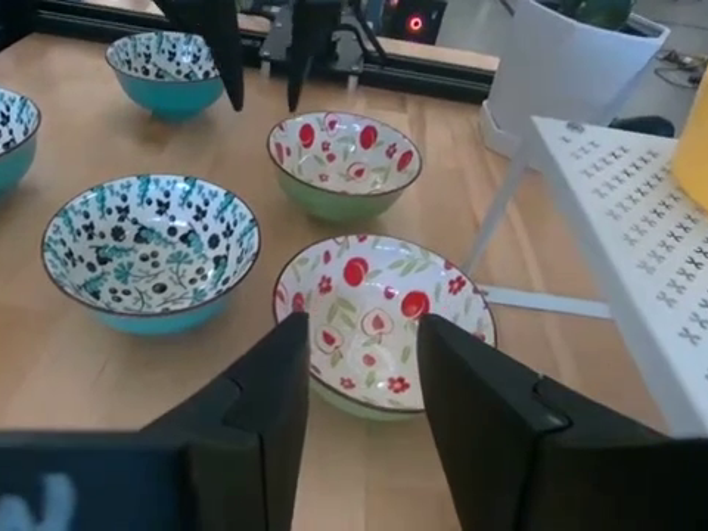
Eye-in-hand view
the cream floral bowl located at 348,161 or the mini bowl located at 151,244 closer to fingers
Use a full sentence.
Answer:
Of the cream floral bowl located at 348,161 and the mini bowl located at 151,244, the manipulator's fingertips sit nearer to the mini bowl.
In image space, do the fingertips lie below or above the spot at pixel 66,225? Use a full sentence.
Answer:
In the camera image, the fingertips are below the spot at pixel 66,225.
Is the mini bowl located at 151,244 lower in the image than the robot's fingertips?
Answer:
No.
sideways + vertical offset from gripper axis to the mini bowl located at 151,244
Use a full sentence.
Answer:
The sideways and vertical offset from the gripper's axis to the mini bowl located at 151,244 is 12.8 cm to the left and 4.7 cm down.
